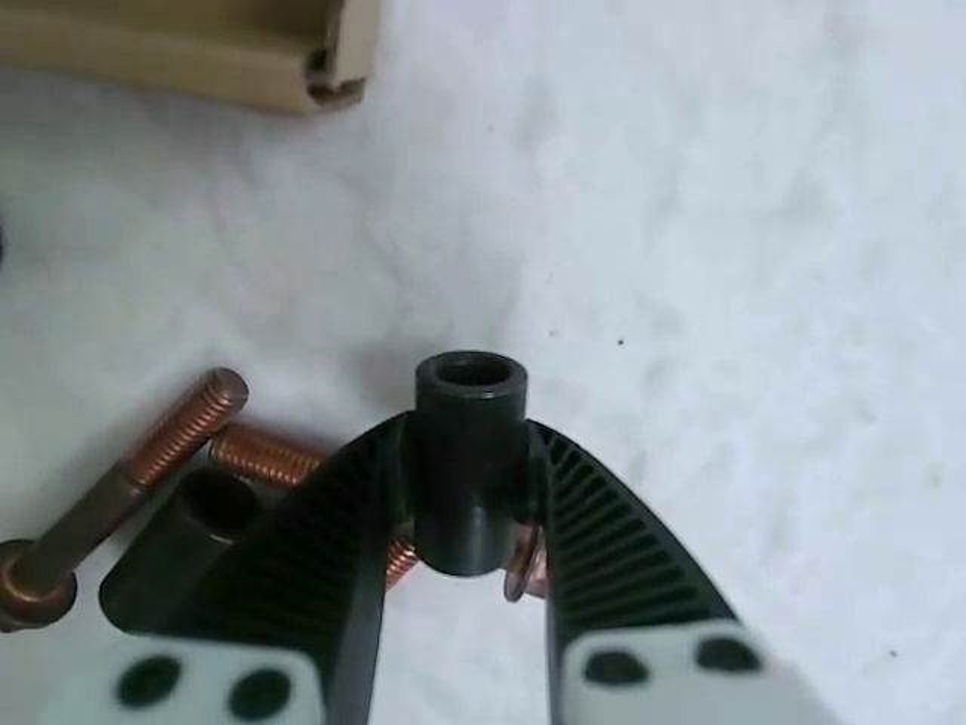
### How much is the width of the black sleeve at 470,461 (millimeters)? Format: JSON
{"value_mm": 21}

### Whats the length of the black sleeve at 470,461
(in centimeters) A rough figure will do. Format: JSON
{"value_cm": 4}

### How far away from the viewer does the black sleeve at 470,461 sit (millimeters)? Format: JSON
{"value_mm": 114}

